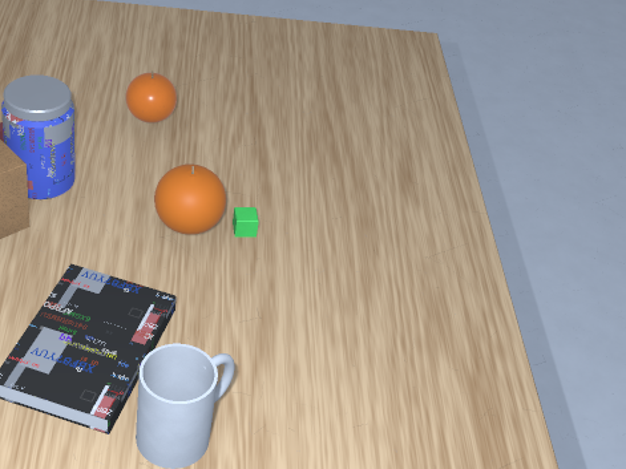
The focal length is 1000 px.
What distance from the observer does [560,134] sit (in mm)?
2697

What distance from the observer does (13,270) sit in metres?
1.090

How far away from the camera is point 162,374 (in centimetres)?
93.7

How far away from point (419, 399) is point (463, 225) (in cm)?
30.0

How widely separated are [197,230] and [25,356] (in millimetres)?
262

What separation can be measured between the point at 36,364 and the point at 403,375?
380 mm

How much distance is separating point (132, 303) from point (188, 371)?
143 millimetres

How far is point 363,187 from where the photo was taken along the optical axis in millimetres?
1294

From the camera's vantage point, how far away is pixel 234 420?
0.984 m

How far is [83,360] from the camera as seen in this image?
981 mm

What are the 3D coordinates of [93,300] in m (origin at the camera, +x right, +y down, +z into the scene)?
(-0.232, 0.070, 1.043)

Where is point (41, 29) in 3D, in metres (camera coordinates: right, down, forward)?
(-0.401, -0.303, 1.462)

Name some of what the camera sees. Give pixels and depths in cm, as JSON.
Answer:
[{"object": "jar", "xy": [41, 132], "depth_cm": 111.2}, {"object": "mug", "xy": [178, 423], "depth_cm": 88.5}]

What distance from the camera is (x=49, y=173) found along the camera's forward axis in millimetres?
1154

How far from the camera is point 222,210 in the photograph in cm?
115.7
